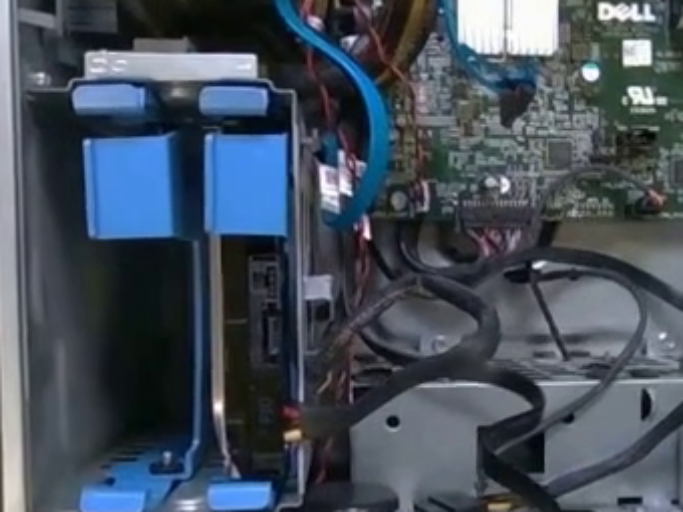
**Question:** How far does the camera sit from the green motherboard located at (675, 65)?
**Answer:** 0.353 m

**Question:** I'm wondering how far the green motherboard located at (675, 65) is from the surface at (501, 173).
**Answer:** 0.094 m

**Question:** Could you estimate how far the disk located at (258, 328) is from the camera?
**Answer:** 0.218 m

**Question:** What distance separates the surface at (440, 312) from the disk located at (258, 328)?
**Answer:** 0.157 m

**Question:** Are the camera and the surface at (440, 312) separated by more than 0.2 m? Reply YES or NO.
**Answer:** YES

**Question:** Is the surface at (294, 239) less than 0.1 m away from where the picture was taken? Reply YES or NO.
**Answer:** NO

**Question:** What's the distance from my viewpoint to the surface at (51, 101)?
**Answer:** 0.219 m

